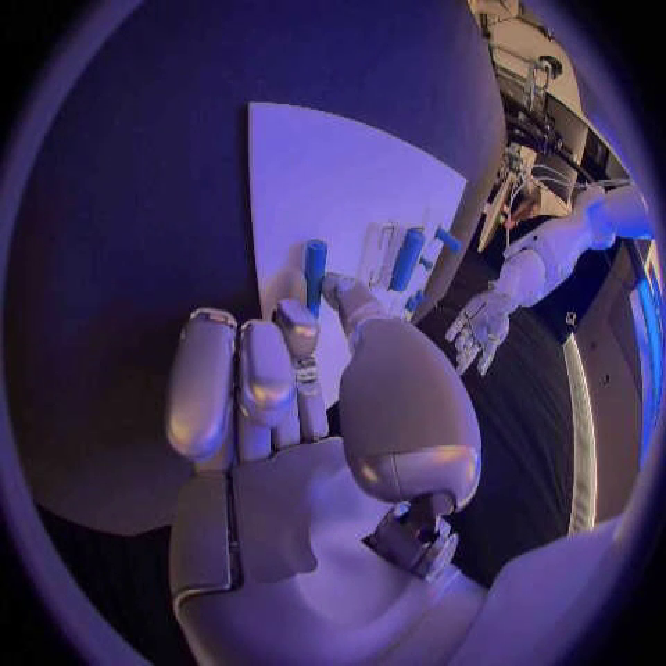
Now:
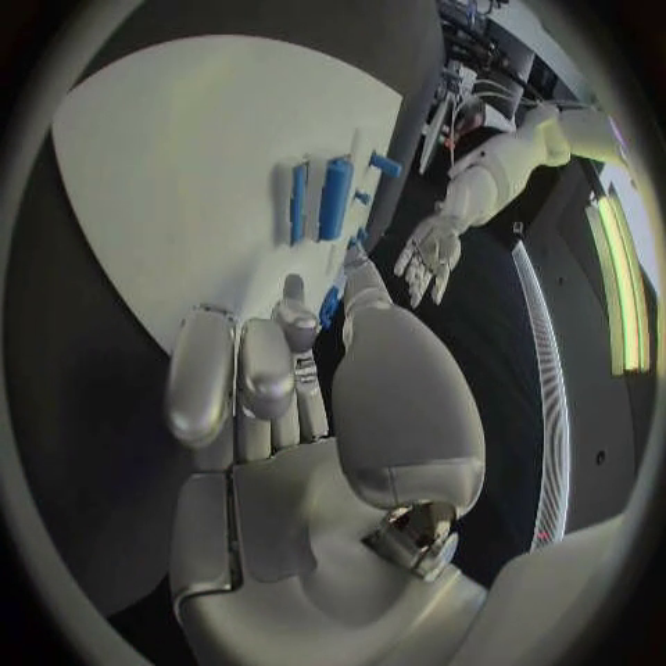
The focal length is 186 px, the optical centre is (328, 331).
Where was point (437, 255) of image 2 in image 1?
[486, 330]
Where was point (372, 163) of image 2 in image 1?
[437, 235]
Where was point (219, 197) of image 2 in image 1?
[334, 233]
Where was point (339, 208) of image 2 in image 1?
[408, 267]
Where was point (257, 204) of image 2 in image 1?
[354, 247]
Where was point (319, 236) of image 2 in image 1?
[390, 286]
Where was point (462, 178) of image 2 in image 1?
[515, 259]
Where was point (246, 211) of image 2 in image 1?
[346, 249]
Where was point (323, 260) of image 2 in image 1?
[388, 305]
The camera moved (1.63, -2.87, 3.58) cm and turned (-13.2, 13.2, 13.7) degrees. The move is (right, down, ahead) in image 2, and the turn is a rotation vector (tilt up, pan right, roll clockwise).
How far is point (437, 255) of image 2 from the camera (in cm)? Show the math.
In image 1: (486, 330)
Lens distortion: too large to triangulate
Estimated depth ≈ 33.8 cm
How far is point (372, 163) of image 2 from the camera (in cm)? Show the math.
In image 1: (437, 235)
Lens distortion: too large to triangulate
Estimated depth ≈ 21.1 cm
